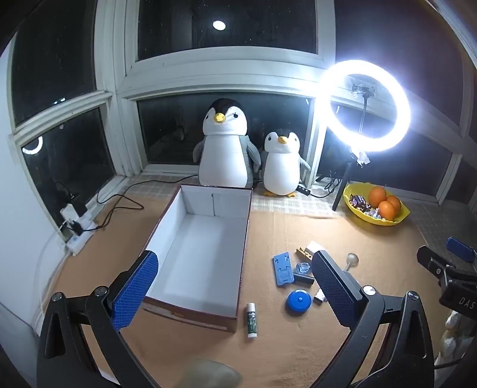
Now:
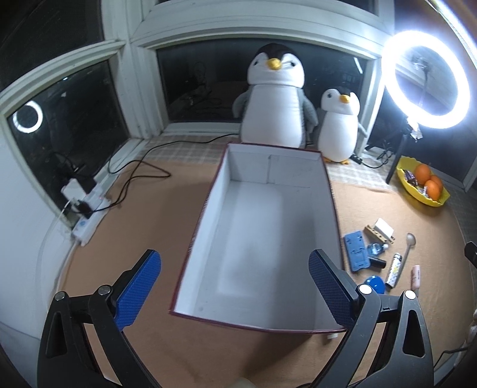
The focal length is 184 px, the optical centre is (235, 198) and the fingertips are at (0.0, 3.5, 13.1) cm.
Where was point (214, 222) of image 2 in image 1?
[166, 245]
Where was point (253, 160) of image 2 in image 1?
[200, 197]
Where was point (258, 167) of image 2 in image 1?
[205, 203]
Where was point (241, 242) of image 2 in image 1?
[186, 260]
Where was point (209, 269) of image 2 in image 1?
[161, 276]
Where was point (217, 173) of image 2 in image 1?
[168, 208]
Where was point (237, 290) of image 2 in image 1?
[178, 291]
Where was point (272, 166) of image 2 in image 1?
[215, 202]
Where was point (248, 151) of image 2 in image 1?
[196, 191]
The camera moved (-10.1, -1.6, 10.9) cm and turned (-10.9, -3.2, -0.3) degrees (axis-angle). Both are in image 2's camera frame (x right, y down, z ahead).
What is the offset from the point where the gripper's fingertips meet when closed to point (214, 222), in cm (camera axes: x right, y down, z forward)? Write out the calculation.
Match in image 1: (166, 245)
Lens distortion: too large to triangulate
Estimated depth ~ 30.9 cm
Right of the camera = (x - centre x) * depth / focal length = (214 - 235) * 30.9 / 184 = -3.5 cm
Down from the camera = (y - centre y) * depth / focal length = (222 - 198) * 30.9 / 184 = 4.0 cm
From the fingertips = (right, down, depth) - fingertips = (-3.5, 4.0, 30.9) - (0.0, 3.5, 13.1) = (-3.5, 0.5, 17.8) cm
Would closing now pinch that exact spot? no
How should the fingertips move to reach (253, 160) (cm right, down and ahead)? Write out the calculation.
Match in image 1: (200, 197)
Lens distortion: small
Corrected for the turn = (200, 197) rotated by (10.9, 3.2, 0.3) degrees = (210, 162)
Shift in x = 210 - 253 = -43 px
Pixels from centre = 210 - 235 = -25 px
Depth = (focal length * move right - pixels from centre * move ahead) / shift = (184 * (-10.1) - (-25) * 10.9) / (-43) = (-1858.4 - (-272.5)) / (-43) = -1585.9 / (-43) = 36.9 cm
Right of the camera ~ 3.7 cm
Down from the camera ~ -7.8 cm
From the fingertips = (right, down, depth) - fingertips = (3.7, -7.8, 36.9) - (0.0, 3.5, 13.1) = (3.7, -11.3, 23.8) cm
Would closing now pinch that exact spot? no
